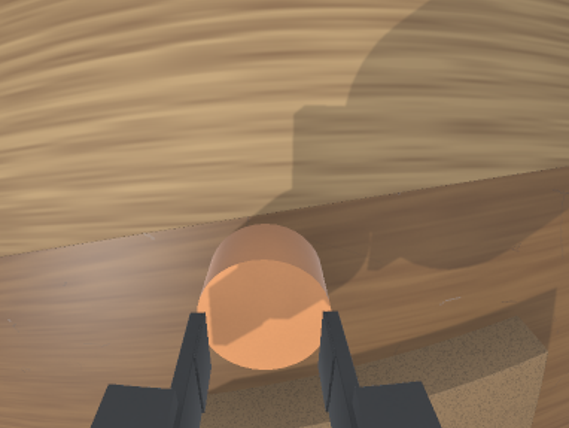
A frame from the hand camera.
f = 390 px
further back: the spot at [508, 61] or the spot at [75, 339]: The spot at [75, 339]
distance from camera to the cylinder at [264, 297]: 4.1 in
est. distance the spot at [282, 381] to the cylinder at [264, 297]: 2.5 in
the box at [456, 378] depth estimate: 4.9 in
